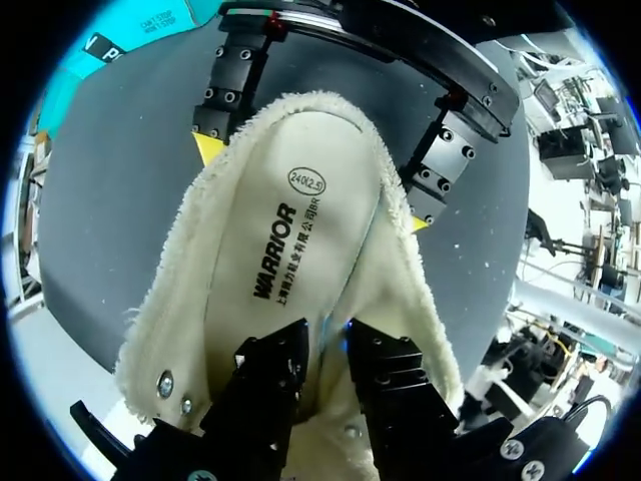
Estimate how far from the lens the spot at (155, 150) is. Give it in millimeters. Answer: 107 mm
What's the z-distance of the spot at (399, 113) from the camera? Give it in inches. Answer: 4.7 in
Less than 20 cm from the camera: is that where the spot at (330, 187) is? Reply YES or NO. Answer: YES
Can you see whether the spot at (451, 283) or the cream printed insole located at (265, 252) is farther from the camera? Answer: the spot at (451, 283)
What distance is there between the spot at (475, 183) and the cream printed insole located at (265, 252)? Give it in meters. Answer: 0.156 m
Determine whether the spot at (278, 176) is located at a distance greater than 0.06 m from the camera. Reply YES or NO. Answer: YES
